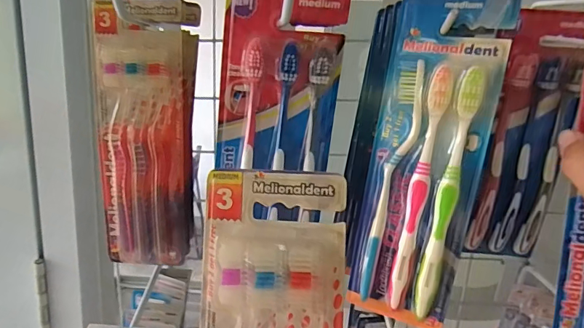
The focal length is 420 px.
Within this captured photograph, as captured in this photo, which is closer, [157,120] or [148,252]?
[157,120]

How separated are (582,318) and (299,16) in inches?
10.60

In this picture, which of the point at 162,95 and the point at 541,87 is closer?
the point at 162,95

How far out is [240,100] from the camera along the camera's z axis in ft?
1.010

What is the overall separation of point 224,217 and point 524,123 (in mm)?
317

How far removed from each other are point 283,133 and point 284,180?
98 millimetres

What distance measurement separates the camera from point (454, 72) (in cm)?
29.8

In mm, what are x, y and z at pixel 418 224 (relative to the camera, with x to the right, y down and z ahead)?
(88, 44, 321)

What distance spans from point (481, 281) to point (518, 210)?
4.64 inches

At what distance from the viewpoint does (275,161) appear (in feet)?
1.027

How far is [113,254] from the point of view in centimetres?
36.9

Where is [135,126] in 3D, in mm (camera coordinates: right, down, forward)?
(-128, -30, 326)

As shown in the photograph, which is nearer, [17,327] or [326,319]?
[326,319]

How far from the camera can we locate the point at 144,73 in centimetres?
31.1

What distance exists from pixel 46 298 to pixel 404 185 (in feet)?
1.449

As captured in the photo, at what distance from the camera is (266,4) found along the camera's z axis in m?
0.291

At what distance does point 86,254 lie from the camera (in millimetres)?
493

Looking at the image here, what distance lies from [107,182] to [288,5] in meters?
0.212

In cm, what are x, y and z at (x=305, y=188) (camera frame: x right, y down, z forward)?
(0.5, 1.3, 21.8)

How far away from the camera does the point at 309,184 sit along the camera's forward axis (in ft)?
0.714

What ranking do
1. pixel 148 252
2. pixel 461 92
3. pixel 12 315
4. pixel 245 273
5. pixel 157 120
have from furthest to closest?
pixel 12 315
pixel 148 252
pixel 157 120
pixel 461 92
pixel 245 273

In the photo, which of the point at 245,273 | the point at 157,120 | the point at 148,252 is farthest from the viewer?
the point at 148,252

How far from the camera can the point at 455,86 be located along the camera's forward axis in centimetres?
29.9
